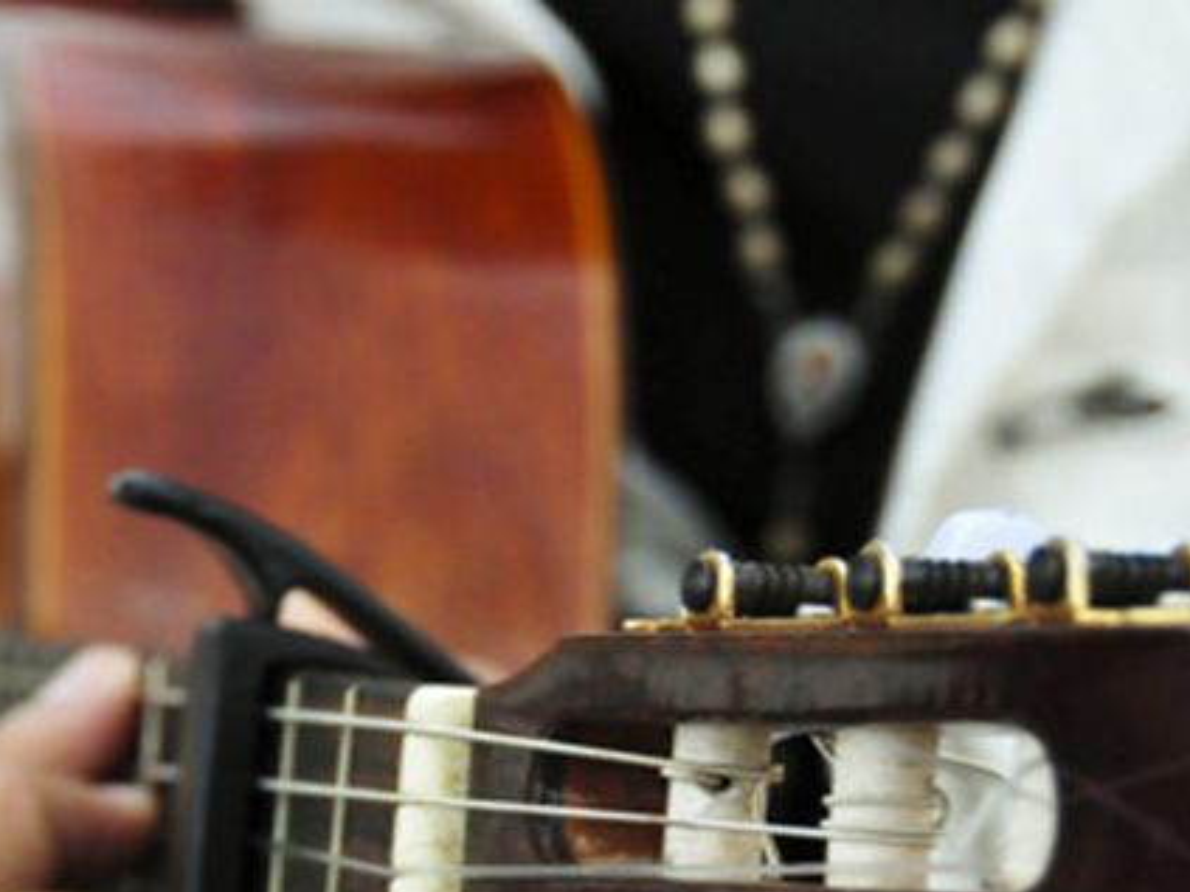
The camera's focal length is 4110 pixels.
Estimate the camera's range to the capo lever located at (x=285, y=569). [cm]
50cm
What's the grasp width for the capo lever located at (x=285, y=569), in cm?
1cm
